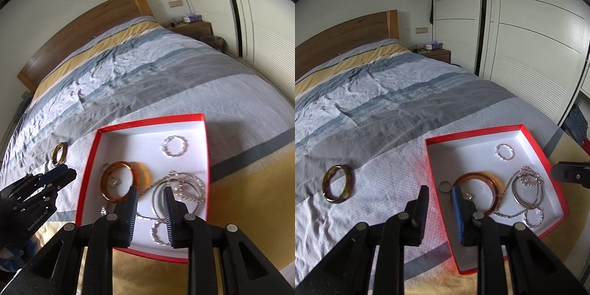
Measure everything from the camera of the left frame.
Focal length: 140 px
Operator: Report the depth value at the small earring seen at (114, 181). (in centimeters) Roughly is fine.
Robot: Depth: 24 centimeters.
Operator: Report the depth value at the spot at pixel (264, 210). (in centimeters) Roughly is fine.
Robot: Depth: 12 centimeters.
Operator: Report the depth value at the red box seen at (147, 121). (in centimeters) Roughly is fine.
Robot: Depth: 23 centimeters.
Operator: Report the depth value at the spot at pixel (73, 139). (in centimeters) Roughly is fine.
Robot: Depth: 36 centimeters.
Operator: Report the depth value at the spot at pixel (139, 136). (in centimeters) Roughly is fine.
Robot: Depth: 26 centimeters.
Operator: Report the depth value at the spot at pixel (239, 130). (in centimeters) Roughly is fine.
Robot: Depth: 20 centimeters.
